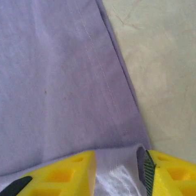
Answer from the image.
Should you shift left or right to be lined up with the shirt at (x=62, y=82)? Left
how far ahead along the gripper direction is the shirt at (x=62, y=82)
Use inches. 2.8 inches
vertical distance from gripper axis to the shirt at (x=62, y=82) (gripper frame)? Use inches. 0.8 inches up
